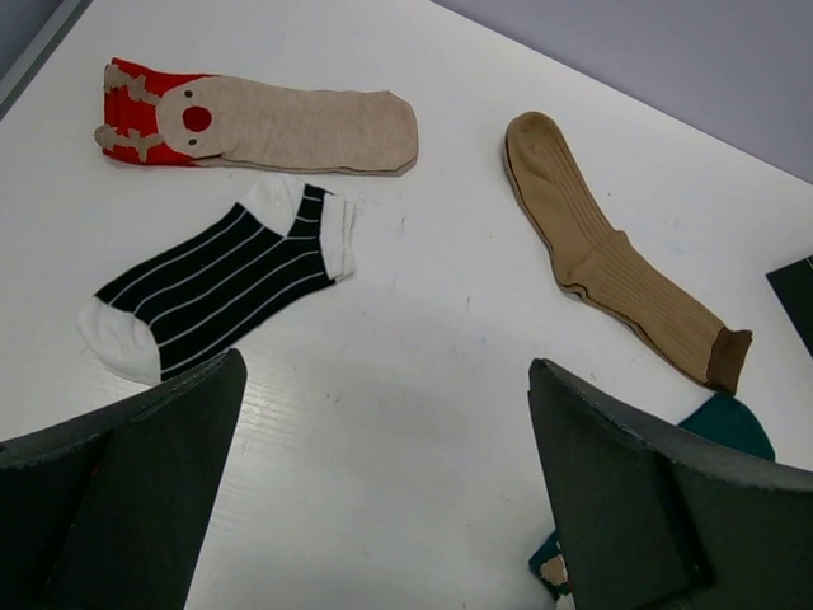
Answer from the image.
Prompt: Which direction, left or right from the camera's perspective, does the beige red-toed sock at (267, 121) travel if someone pushes it directly toward the brown sock at (610, 261)?
Response: right

Prompt: Were this image turned on its side counterclockwise, would the beige red-toed sock at (267, 121) be shown below or above the brown sock at (610, 261)?
Response: below

